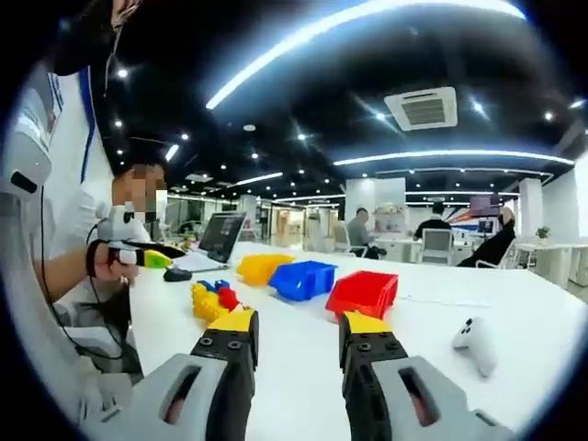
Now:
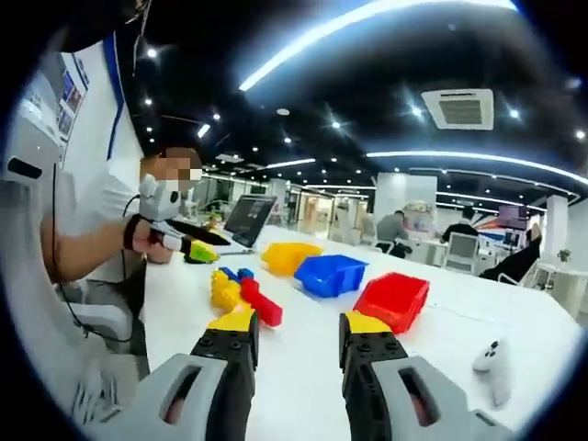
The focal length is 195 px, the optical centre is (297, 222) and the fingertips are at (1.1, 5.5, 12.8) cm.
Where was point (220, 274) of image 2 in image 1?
[198, 286]
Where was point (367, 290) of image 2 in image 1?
[336, 289]
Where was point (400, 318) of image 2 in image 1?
[371, 310]
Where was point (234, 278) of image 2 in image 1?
[212, 289]
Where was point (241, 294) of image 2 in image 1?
[220, 302]
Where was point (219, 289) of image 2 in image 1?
[199, 300]
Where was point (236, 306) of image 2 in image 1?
[219, 314]
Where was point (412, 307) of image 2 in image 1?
[380, 299]
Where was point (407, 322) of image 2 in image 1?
[378, 313]
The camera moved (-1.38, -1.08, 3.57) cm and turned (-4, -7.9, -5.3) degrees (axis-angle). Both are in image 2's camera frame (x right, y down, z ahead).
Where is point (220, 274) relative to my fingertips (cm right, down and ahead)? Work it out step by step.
Same point in image 1: (198, 286)
Lens distortion: too large to triangulate
Estimated depth ≈ 33.7 cm
Right of the camera ≈ -14.6 cm
Down from the camera ≈ 9.8 cm
From the fingertips = (right, down, depth) - fingertips = (-14.6, 9.8, 33.7) - (1.1, 5.5, 12.8) = (-15.7, 4.3, 20.9) cm
Would the fingertips close on that exact spot? no
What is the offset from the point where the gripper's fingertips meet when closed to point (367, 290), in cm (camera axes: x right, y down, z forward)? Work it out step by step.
Same point in image 1: (336, 289)
Lens distortion: small
With the camera's turn undone = (336, 289) rotated by (4, 7.9, 5.3) degrees = (358, 281)
Disparity in x = 358 - 367 = -9 px, too small to triangulate
Estimated depth ≈ 35.0 cm
Right of the camera ≈ 13.9 cm
Down from the camera ≈ 13.6 cm
From the fingertips = (right, down, depth) - fingertips = (13.9, 13.6, 35.0) - (1.1, 5.5, 12.8) = (12.8, 8.1, 22.2) cm
Would the fingertips close on that exact spot? no
